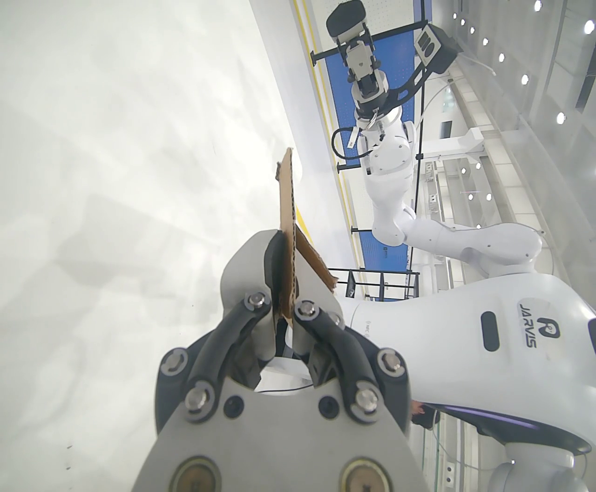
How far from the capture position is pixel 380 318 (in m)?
0.515

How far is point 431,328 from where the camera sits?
42.9 centimetres

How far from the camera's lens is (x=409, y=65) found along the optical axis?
7.395 feet

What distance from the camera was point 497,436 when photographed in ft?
1.091

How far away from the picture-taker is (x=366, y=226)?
4317 millimetres

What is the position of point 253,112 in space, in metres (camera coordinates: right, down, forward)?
(-0.069, -0.305, 0.486)

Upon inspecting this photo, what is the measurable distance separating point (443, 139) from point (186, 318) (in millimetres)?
6347

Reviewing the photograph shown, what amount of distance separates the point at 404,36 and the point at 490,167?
3.875m

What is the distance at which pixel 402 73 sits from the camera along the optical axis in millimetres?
2328

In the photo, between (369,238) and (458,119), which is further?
(458,119)

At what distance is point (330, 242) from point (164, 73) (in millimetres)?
3055

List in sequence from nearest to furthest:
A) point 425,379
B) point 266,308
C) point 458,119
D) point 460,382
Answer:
point 266,308 < point 460,382 < point 425,379 < point 458,119

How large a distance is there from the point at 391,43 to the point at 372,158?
277.1 cm

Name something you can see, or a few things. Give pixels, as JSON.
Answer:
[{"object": "carton", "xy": [288, 195]}]

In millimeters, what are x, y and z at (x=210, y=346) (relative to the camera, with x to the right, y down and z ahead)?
(-25, 32, 73)

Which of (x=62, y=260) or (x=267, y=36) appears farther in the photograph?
(x=267, y=36)

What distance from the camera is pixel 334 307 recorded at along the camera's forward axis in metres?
0.094

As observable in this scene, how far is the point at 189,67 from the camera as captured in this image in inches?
12.86
